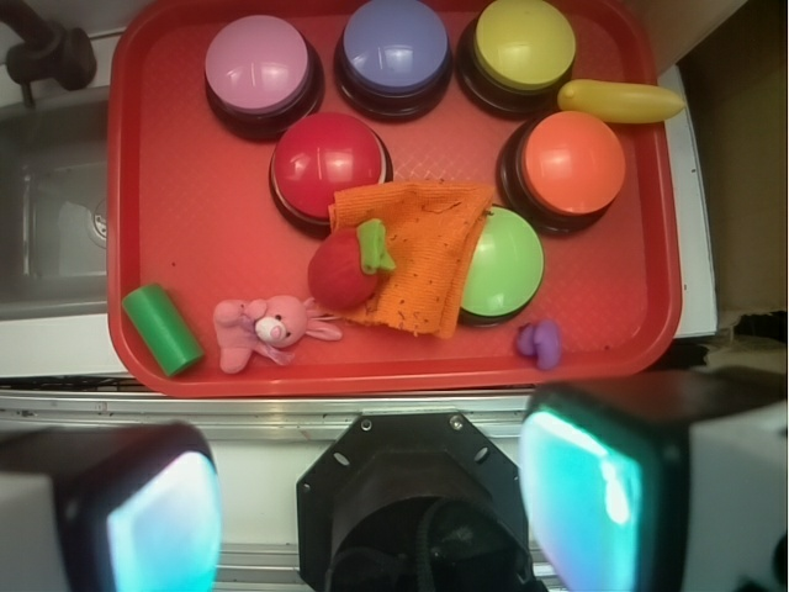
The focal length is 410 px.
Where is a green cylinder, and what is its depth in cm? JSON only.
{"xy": [162, 328], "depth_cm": 25.8}
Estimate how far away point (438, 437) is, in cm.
25.3
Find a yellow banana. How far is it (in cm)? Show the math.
Location: (621, 100)
Edge pixels: (557, 97), (684, 108)
Size in the image = √((684 - 557)² + (108 - 97)²) = 127 px
Physical size ≈ 8.6 cm
Depth = focal length · physical size / size in the image = 410 · 8.6 / 127 = 27.8 cm
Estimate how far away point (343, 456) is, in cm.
25.5
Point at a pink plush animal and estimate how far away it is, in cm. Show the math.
Location: (260, 331)
Edge pixels: (217, 338), (325, 322)
Size in the image = √((325 - 217)² + (338 - 322)²) = 109 px
Physical size ≈ 7.0 cm
Depth = focal length · physical size / size in the image = 410 · 7.0 / 109 = 26.3 cm
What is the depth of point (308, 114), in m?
0.276
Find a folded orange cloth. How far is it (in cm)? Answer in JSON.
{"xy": [419, 253], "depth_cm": 23.4}
